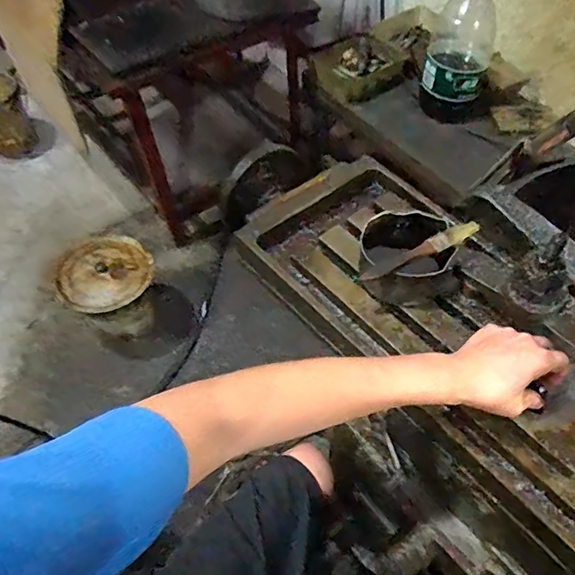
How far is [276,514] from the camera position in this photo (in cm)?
63.6

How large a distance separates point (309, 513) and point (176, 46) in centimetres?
124.7

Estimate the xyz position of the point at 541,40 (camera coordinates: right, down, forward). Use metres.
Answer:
(0.831, -0.800, 1.590)

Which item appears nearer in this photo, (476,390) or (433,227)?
(476,390)

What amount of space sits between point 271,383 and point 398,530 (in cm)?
39.5

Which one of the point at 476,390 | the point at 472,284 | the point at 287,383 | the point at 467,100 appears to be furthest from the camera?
the point at 467,100

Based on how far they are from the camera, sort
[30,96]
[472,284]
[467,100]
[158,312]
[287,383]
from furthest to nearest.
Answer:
[30,96] → [158,312] → [467,100] → [472,284] → [287,383]

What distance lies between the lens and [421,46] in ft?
5.589

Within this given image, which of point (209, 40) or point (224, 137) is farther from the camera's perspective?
point (224, 137)

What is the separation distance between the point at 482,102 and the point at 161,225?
1.132 metres

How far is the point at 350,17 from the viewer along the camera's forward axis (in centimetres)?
204.3

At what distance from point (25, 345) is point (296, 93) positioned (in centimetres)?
122.3

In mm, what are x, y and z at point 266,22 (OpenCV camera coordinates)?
(-50, -753, 1509)

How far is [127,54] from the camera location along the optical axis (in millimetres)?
1374

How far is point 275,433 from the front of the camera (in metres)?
0.378

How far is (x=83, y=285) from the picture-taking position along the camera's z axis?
4.612 ft

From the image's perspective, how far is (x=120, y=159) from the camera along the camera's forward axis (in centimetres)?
204.9

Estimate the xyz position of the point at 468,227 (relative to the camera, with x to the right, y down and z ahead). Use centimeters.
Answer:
(20.7, -6.7, 55.0)

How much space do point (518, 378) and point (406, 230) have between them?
0.242 metres

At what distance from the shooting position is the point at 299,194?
69.3 cm

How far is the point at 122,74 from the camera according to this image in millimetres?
1350

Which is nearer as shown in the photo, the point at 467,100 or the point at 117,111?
the point at 467,100

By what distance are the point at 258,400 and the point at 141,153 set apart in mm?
1802
